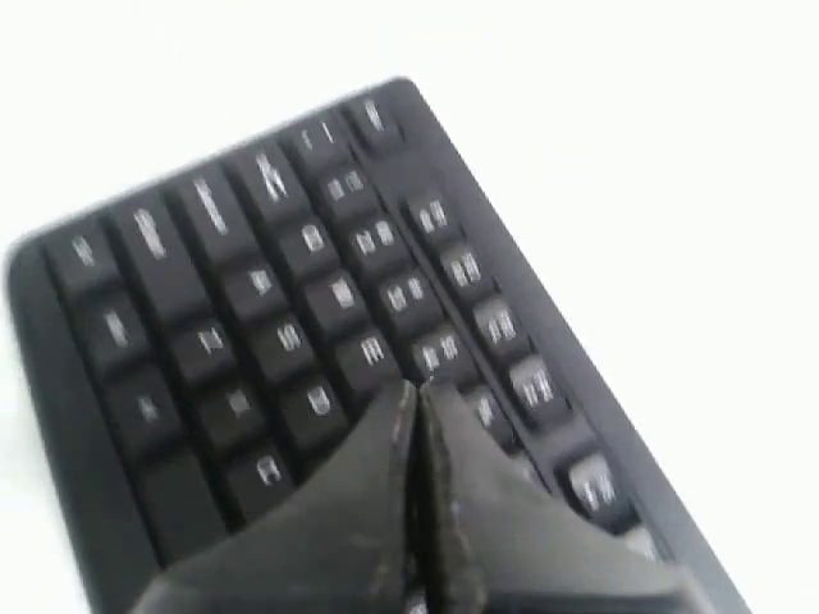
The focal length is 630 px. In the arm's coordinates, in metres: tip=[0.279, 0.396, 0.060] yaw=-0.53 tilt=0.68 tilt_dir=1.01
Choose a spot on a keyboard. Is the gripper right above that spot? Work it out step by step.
Keyboard: at (214, 320)
Where the gripper would land: (401, 471)
Gap right in the picture ≈ -0.053 m
Gap up in the picture ≈ 0.039 m
Picture right, in the arm's axes = (cos(yaw), sin(yaw)) = (cos(-0.53), sin(-0.53)) = (0.863, -0.506)
Picture up, in the arm's axes = (-sin(yaw), cos(yaw)) = (0.506, 0.863)
Move = gap right × picture right + gap up × picture up = -0.053 × (0.863, -0.506) + 0.039 × (0.506, 0.863) = (-0.026, 0.060) m
Goal = tip + move = (0.279, 0.396) + (-0.026, 0.060) = (0.253, 0.456) m
Length of the move = √((-0.026)² + 0.060²) = 0.065 m
Lined up (within 0.02 m)? 0.065 ≥ 0.02, so no
